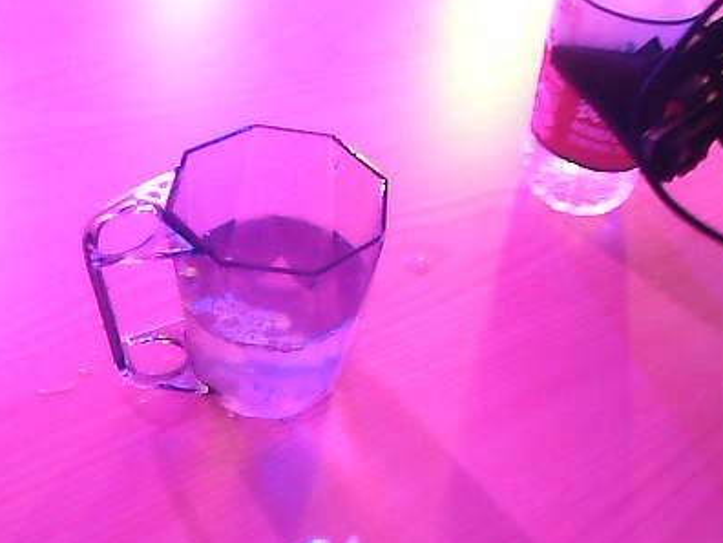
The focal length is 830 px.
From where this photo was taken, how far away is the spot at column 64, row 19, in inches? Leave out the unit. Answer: 21.7
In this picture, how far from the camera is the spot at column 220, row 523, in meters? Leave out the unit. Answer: 0.327
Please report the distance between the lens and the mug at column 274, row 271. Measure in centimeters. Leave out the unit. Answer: 28.1
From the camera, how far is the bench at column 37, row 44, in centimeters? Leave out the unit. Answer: 52.8
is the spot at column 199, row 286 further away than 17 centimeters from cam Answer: Yes.
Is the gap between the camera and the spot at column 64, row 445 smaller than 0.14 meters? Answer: No.
